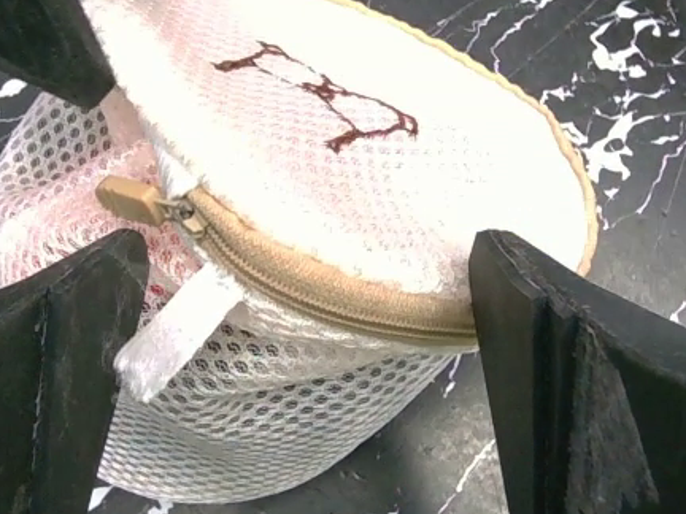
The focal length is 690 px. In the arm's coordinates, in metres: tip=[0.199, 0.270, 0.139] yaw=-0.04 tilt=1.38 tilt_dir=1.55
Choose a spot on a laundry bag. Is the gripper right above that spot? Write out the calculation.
Laundry bag: pixel (307, 148)
Spot straight below the gripper: (305, 243)
Error right in the image ≈ 0.000 m
Error up in the image ≈ 0.024 m
Image right, in the arm's axes = (cos(yaw), sin(yaw)) = (cos(-0.04), sin(-0.04)) = (0.999, -0.040)
Image up, in the arm's axes = (-sin(yaw), cos(yaw)) = (0.040, 0.999)
Move = error right · image right + error up · image up = 0.000 · (0.999, -0.040) + 0.024 · (0.040, 0.999) = (0.001, 0.024) m
New position = tip + move = (0.199, 0.270) + (0.001, 0.024) = (0.200, 0.294) m
Distance to move = √(0.001² + 0.024²) = 0.024 m
Lined up (within 0.02 m)? 0.024 ≥ 0.02, so no
